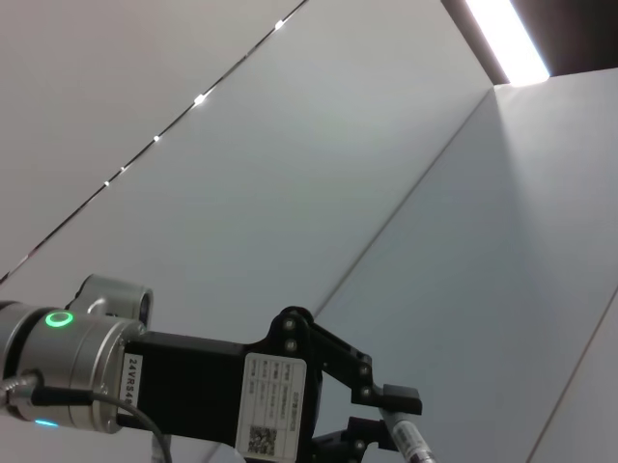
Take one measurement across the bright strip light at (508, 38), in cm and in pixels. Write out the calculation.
Physical size ≈ 20.8 cm
Opposite edges: (492, 48), (524, 30)
Size in pixels = √((524 − 492)² + (48 − 30)²) = 37 px
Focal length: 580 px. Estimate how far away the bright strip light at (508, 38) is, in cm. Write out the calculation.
Distance from the camera = focal length × physical size / size in pixels = 580 × 20.8 / 37 = 326.1 cm
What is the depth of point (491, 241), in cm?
83.6
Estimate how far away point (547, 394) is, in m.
0.607
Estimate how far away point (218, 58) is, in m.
0.817
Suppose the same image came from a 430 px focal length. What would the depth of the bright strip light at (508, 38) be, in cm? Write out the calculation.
Distance from the camera = focal length × physical size / size in pixels = 430 × 20.8 / 37 = 241.7 cm
